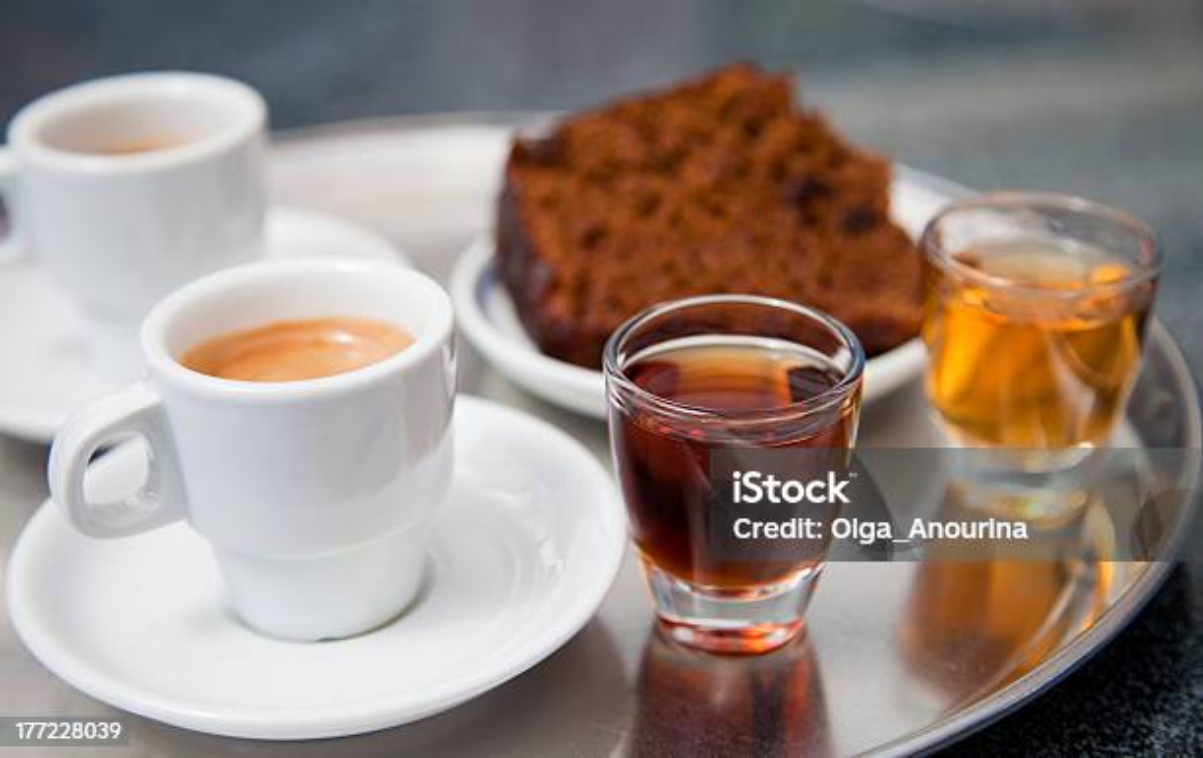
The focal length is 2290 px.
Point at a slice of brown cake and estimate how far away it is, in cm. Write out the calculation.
Location: (698, 215)
Edges: (498, 215), (911, 242)
Size in pixels = √((911 - 498)² + (242 - 215)²) = 414 px
Real size ≈ 10.0 cm
Depth = focal length × real size / size in pixels = 2290 × 10.0 / 414 = 55.3 cm
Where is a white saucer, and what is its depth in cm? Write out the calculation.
Location: (588, 383)
Edges: (470, 340), (966, 191)
Size in pixels = √((966 - 470)² + (340 - 191)²) = 518 px
Real size ≈ 11.9 cm
Depth = focal length × real size / size in pixels = 2290 × 11.9 / 518 = 52.6 cm
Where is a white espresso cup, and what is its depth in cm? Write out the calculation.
Location: (286, 448)
Edges: (50, 464), (451, 436)
Size in pixels = √((451 - 50)² + (464 - 436)²) = 402 px
Real size ≈ 7.4 cm
Depth = focal length × real size / size in pixels = 2290 × 7.4 / 402 = 42.2 cm
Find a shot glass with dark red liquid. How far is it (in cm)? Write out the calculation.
Location: (726, 436)
Edges: (726, 649), (734, 295)
Size in pixels = √((734 - 726)² + (649 - 295)²) = 354 px
Real size ≈ 6.7 cm
Depth = focal length × real size / size in pixels = 2290 × 6.7 / 354 = 43.3 cm
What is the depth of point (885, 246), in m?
0.545
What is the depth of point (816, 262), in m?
0.537
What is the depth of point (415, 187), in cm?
63.1
